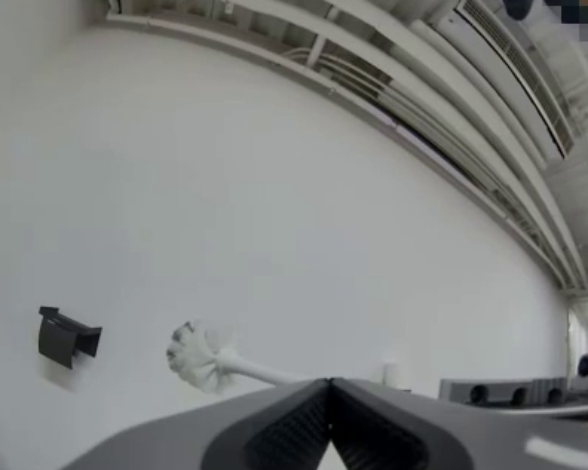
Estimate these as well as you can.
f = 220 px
- 3D distance between the spot at pixel column 459, row 315 and the spot at pixel column 458, row 288 (meters): 0.167
- the spot at pixel column 296, row 159 z distance from camera (meters): 1.008
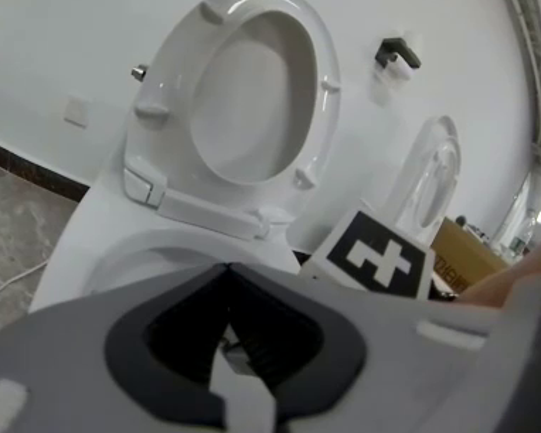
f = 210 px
- 3D distance between the spot at pixel column 91, row 95 and the spot at pixel column 224, row 135 (meters): 0.519
- the spot at pixel column 111, row 23 z distance from camera (meters): 0.338
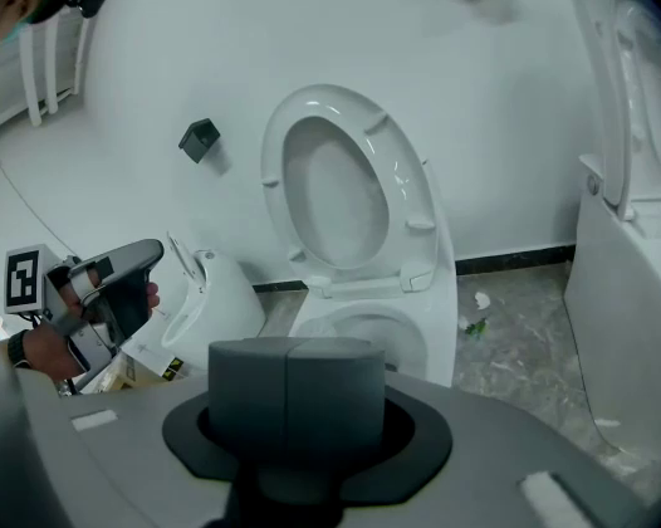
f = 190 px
- 3D distance between the spot at pixel column 254, row 176 and the spot at pixel column 420, row 195 (meters): 0.766
- the spot at pixel column 420, row 195 z distance from camera (meters): 0.301
